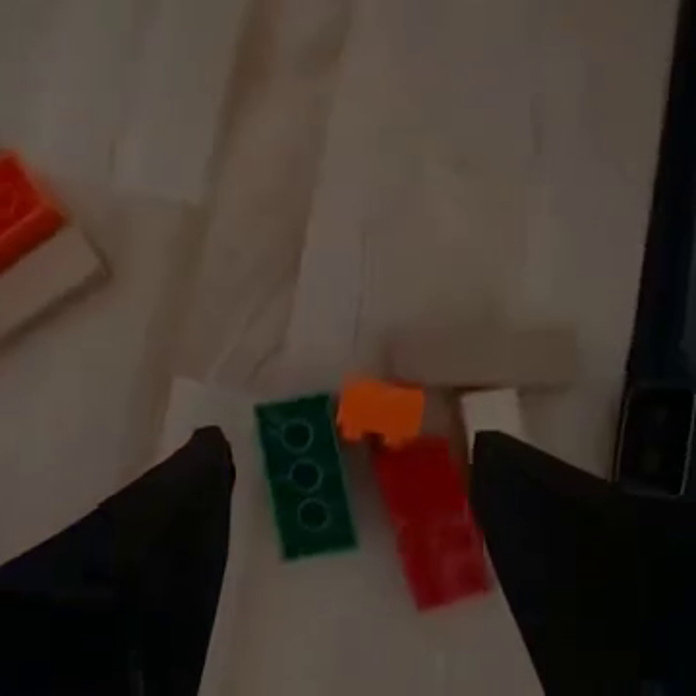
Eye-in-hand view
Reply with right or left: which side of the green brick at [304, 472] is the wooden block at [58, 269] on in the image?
Left
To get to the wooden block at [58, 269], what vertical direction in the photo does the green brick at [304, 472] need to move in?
Up
